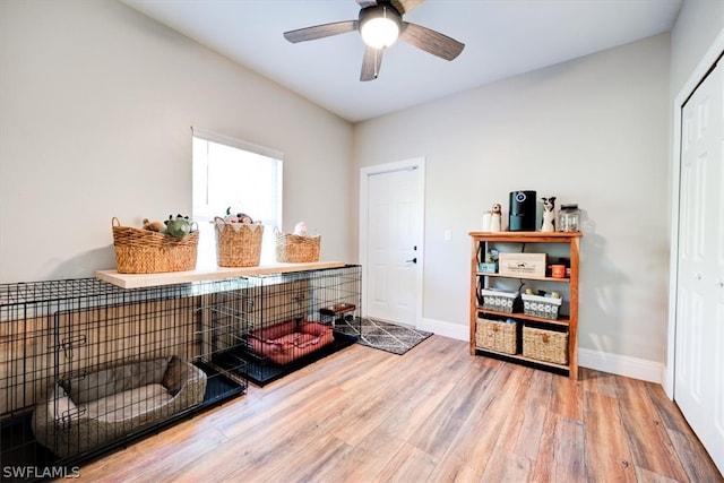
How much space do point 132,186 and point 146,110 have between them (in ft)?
1.89

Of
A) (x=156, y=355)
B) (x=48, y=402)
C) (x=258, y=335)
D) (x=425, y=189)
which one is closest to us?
(x=48, y=402)

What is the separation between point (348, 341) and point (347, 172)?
7.38 ft

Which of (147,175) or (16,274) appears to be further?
(147,175)

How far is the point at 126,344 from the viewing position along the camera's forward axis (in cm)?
208

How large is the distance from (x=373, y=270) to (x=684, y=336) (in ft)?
9.44

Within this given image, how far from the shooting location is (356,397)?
81.4 inches

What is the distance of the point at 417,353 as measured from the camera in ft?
9.35

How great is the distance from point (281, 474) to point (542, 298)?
7.54ft

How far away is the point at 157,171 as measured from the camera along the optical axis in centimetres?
230

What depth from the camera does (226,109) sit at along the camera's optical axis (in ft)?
8.86

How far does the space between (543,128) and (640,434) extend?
2.43 metres

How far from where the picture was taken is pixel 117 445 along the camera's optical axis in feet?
5.03

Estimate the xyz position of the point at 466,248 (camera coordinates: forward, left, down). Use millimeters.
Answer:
(3213, -1130, 73)

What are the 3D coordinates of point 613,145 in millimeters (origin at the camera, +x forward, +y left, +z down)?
(2469, -2089, -798)

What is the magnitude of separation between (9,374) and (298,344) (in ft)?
5.64

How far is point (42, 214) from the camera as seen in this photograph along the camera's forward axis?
1.80 meters

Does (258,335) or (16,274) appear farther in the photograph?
(258,335)

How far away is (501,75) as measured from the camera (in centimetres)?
291

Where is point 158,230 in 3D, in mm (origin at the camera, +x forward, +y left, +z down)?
(1917, 1308, -73)

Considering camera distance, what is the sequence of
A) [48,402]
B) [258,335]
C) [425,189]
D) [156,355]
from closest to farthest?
[48,402] < [156,355] < [258,335] < [425,189]

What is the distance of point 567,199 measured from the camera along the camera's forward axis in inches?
104
